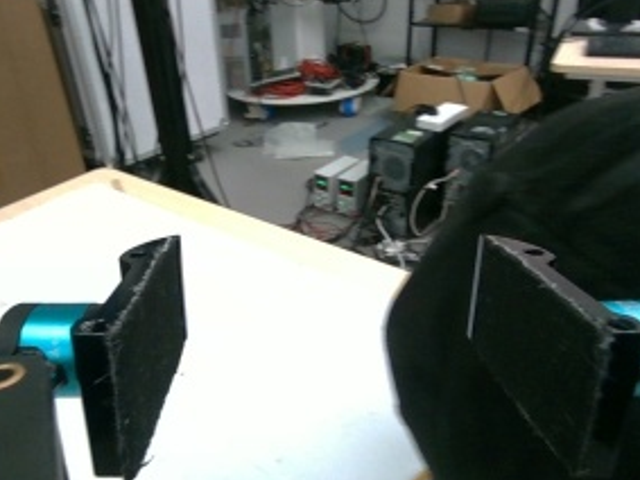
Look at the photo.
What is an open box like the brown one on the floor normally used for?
Storing or carrying things.

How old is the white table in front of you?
I can't tell from the photo.

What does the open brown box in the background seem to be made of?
It seems to be made of cardboard.

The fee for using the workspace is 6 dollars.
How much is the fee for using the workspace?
6 dollars.

Where along the depth axis is the spot near <613, 254>, counting from the camera in cm? A rough figure will do. Leave out the unit.
13

I'd like the distance from the camera to point <378, 23>. Report lengths in cm. A rough figure will do. Leave out the unit.
330

